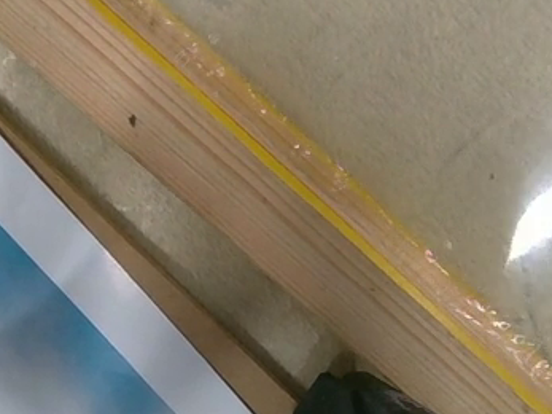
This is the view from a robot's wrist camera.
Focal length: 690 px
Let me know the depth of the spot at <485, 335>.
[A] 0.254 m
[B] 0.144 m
[B]
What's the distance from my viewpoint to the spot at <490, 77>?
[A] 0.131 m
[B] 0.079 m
[A]
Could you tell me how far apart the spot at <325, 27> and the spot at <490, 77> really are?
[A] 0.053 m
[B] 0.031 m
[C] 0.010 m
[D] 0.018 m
[B]
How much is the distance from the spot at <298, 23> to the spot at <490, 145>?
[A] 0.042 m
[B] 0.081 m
[A]
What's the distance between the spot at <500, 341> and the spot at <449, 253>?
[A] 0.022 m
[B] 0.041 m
[A]
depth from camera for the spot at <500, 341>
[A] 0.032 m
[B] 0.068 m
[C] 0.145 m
[C]
